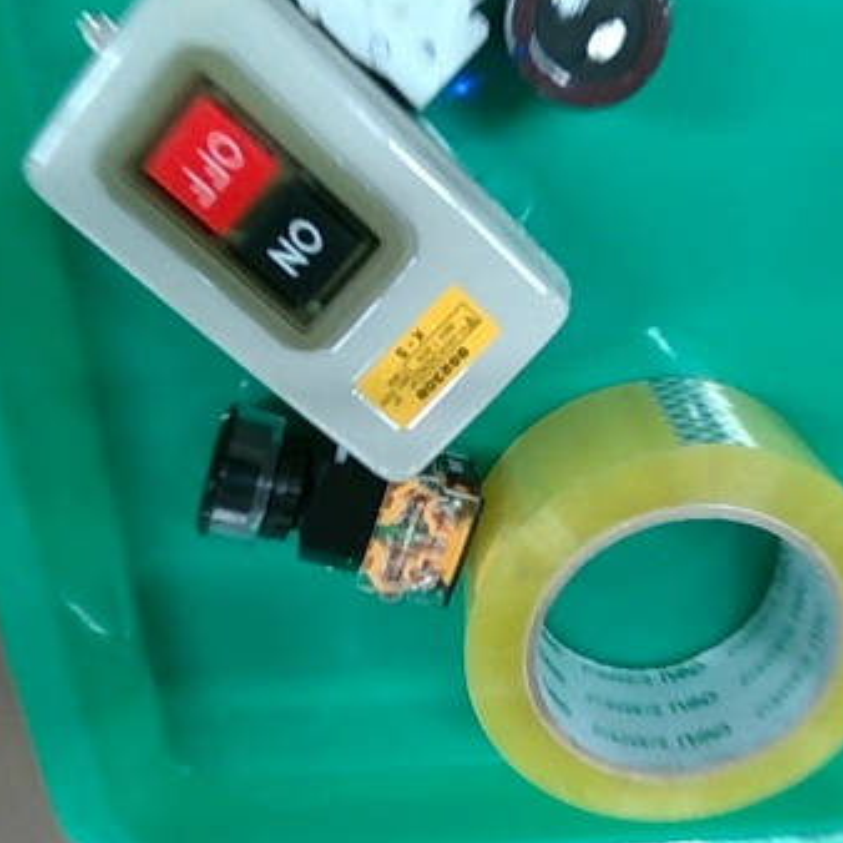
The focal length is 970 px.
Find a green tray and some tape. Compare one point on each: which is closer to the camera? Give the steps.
Green tray: at (826, 220), depth ~ 24.0 cm
Tape: at (699, 737), depth ~ 27.0 cm
Comparison: 24.0 < 27.0
Closer: green tray
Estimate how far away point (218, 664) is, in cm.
28.6
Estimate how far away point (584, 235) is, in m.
0.238
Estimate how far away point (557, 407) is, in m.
0.259
